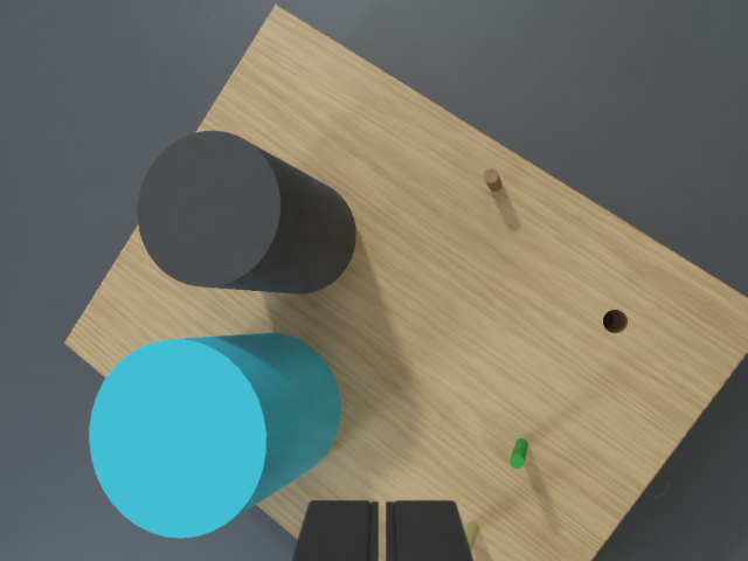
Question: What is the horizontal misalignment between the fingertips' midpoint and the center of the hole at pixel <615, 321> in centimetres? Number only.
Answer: 5.3

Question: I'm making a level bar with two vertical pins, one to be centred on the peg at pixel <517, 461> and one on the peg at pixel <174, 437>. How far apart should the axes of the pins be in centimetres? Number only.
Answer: 8.7

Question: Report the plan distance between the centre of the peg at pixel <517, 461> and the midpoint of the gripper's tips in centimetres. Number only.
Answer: 1.5

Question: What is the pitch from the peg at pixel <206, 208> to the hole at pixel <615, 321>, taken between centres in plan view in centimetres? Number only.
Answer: 10.8

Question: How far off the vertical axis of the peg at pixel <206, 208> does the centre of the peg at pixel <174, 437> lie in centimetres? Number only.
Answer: 6.1

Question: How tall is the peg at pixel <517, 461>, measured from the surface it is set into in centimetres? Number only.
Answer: 2.7

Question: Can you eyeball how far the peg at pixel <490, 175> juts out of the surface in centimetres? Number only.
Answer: 1.6

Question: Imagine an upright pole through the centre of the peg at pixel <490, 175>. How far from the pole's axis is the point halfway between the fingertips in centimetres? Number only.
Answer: 7.7

